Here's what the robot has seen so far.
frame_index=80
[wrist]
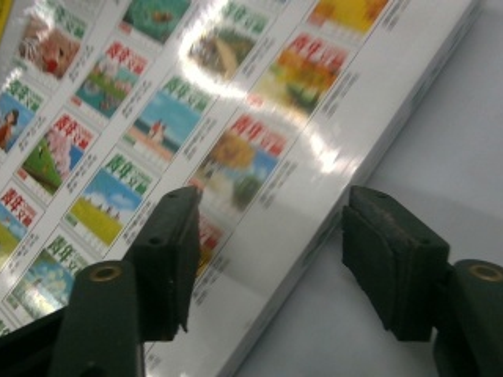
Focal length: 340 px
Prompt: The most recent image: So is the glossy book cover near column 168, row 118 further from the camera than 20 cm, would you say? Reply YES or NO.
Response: NO

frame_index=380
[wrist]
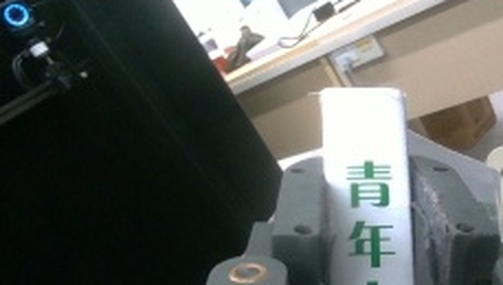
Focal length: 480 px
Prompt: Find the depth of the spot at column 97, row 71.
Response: 158.6 cm

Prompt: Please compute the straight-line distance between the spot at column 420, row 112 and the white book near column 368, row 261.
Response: 164.5 cm

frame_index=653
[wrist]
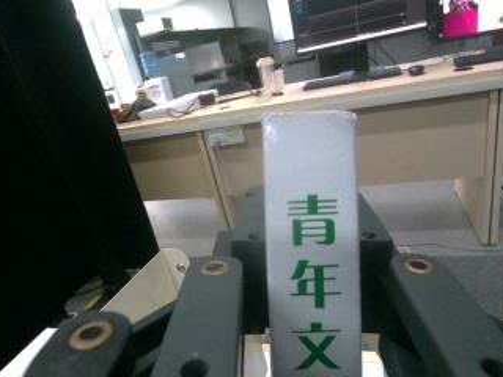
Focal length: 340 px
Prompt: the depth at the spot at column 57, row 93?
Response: 126.4 cm

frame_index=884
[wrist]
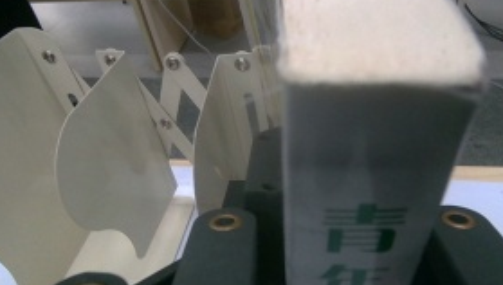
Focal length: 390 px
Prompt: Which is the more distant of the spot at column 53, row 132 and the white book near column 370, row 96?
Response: The spot at column 53, row 132

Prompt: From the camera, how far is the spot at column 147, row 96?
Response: 28.4 cm

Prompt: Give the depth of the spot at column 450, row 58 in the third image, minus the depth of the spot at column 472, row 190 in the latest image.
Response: 117.9 cm

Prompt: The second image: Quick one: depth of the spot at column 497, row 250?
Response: 7.0 cm

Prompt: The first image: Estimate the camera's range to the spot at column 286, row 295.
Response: 11.6 cm

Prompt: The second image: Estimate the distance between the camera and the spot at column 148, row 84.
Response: 158.4 cm

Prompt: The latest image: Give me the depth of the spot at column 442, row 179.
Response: 4.8 cm

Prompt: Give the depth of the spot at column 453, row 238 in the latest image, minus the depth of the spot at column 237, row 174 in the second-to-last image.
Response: -157.1 cm

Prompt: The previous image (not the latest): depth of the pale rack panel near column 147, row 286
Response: 30.4 cm

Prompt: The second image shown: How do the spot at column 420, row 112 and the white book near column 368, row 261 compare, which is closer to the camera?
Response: The white book near column 368, row 261

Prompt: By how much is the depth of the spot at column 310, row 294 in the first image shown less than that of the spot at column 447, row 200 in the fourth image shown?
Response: 20.4 cm

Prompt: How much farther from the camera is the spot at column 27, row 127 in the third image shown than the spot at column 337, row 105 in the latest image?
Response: 125.2 cm

